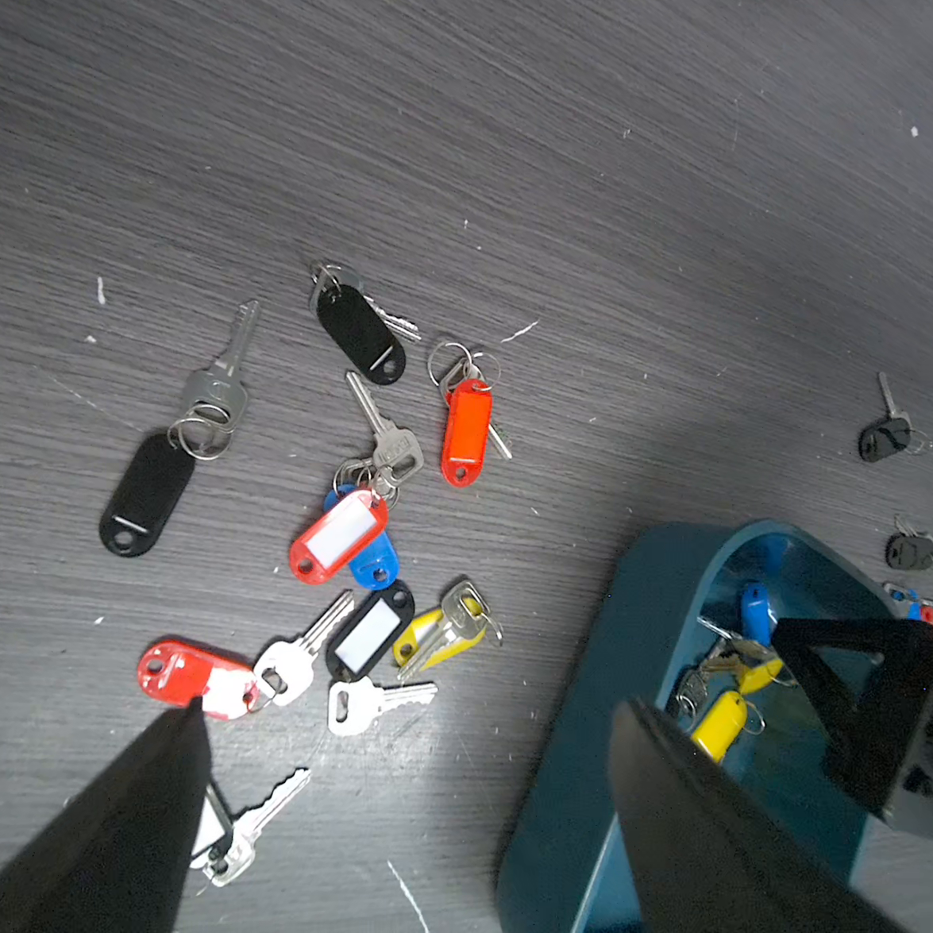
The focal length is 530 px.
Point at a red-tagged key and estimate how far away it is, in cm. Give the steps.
Location: (351, 524)
Edges: (296, 575), (380, 498)
Size in pixels = √((380 - 296)² + (575 - 498)²) = 114 px
Real size ≈ 4.9 cm
Distance from the camera = focal length · real size / size in pixels = 530 · 4.9 / 114 = 22.8 cm
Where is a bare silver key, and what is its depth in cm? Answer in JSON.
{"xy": [224, 868], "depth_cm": 22.4}
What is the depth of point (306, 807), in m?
0.237
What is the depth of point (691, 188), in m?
0.308
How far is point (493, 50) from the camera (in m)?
0.263
